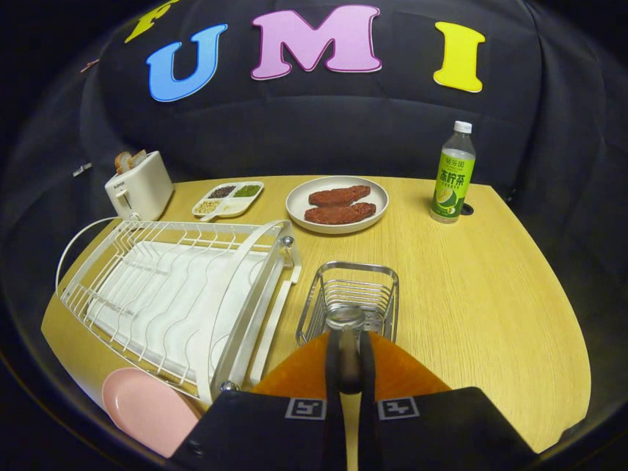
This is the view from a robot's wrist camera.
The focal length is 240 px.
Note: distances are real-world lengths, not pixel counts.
Q: What distance separates point (443, 150) from point (166, 343)? Tell me briefly.
A: Straight-line distance, point (443, 150) to point (166, 343): 21 inches.
Q: Find which of the white dish rack at pixel (185, 298) and point (422, 208) lies farther from the camera. Use a full sentence.
A: Between the white dish rack at pixel (185, 298) and point (422, 208), the greater distance from the camera belongs to point (422, 208).
Q: depth from camera for point (298, 89)
Use a full sentence.
A: The range from the camera to point (298, 89) is 21 inches.
